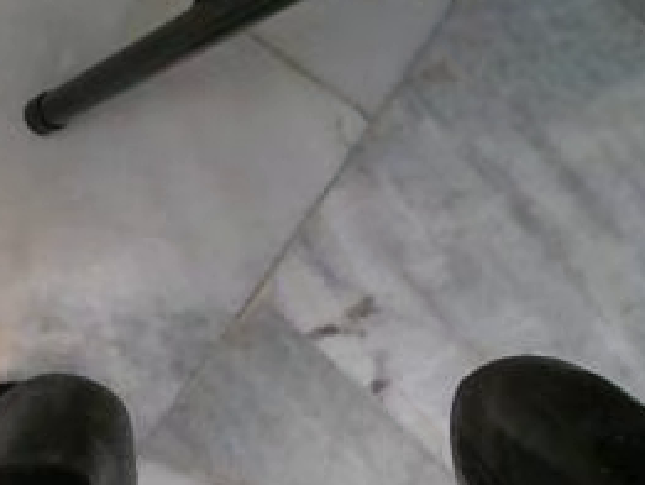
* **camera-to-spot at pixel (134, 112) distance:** 64.0cm.
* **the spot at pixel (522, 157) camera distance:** 69.9cm.
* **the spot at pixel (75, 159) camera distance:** 63.0cm.
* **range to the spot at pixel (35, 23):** 61.2cm.
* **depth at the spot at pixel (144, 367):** 63.3cm.
